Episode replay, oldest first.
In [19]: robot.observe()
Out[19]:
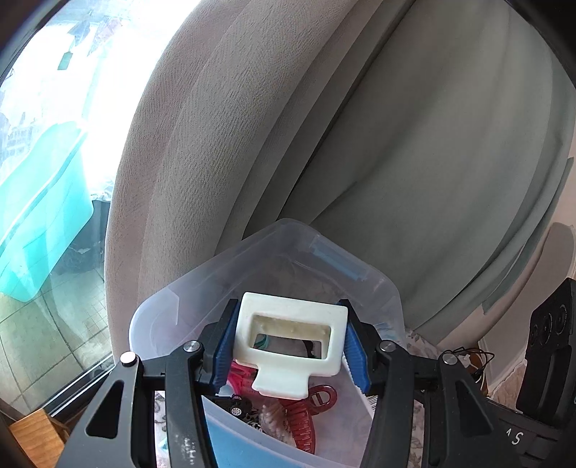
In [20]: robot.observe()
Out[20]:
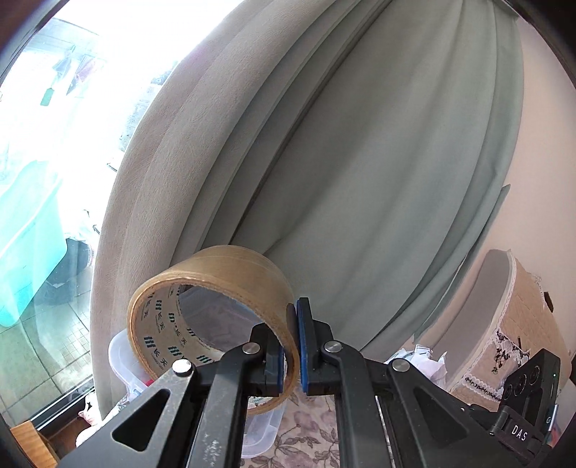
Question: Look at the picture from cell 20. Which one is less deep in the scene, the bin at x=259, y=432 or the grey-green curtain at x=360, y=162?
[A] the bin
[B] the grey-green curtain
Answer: A

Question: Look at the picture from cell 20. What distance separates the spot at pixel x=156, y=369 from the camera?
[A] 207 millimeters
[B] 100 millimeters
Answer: B

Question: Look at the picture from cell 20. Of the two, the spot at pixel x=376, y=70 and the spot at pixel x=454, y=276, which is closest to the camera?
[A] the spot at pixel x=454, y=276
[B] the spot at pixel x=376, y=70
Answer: B

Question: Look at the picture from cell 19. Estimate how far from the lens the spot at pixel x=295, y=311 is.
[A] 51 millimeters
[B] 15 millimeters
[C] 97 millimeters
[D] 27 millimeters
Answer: C

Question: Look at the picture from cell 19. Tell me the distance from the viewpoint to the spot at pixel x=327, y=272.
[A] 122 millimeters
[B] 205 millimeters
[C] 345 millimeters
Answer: C

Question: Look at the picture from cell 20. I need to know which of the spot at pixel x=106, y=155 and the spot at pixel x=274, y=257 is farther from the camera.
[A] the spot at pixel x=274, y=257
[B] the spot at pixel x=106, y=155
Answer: B

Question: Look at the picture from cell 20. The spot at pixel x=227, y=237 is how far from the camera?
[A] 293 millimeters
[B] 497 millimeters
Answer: B

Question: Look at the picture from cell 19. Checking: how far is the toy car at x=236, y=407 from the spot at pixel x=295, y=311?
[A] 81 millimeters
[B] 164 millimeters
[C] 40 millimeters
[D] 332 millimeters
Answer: B

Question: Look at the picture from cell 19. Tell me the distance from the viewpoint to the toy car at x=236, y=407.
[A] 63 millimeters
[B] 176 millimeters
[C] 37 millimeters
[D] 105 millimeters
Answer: B

